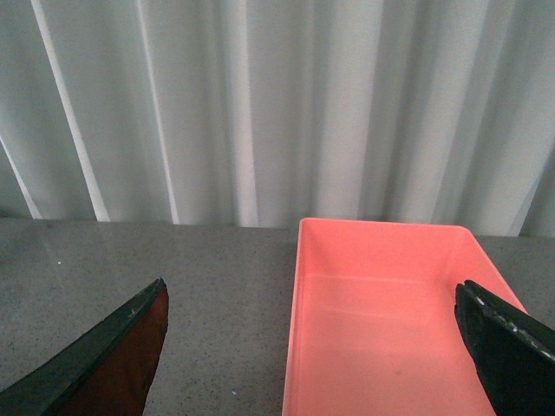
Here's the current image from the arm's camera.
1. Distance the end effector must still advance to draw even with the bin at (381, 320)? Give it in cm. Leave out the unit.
26.3
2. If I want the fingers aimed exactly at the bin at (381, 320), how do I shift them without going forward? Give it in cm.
right by 13.6, then down by 30.0
